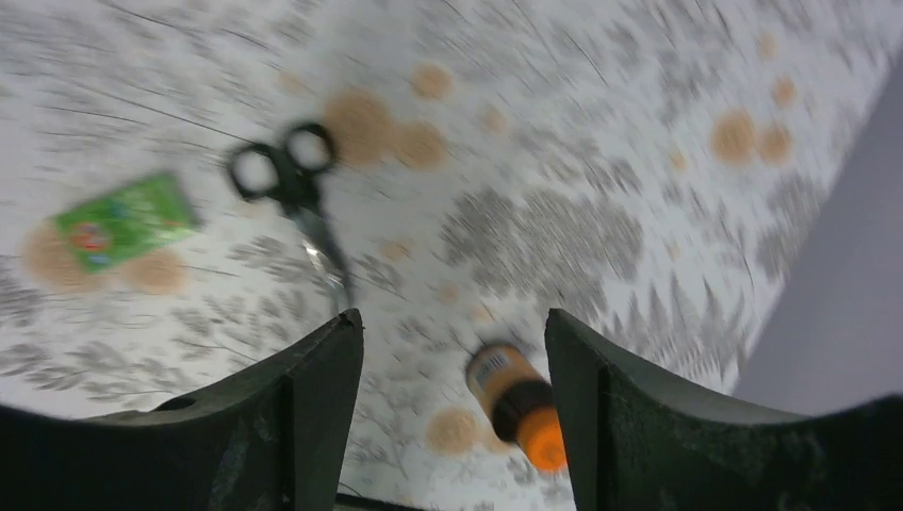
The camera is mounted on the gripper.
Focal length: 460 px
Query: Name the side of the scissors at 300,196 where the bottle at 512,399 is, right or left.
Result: Right.
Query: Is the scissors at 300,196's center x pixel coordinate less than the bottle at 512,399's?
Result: Yes.
